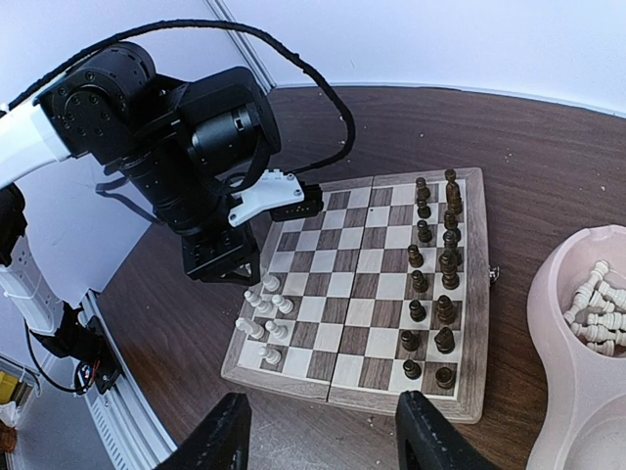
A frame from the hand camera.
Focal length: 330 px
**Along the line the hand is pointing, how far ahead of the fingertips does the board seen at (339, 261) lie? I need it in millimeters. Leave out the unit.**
274

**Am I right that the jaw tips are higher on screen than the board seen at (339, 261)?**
no

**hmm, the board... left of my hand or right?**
right

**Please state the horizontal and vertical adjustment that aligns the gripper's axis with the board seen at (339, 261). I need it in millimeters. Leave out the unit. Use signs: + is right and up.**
(23, -97)

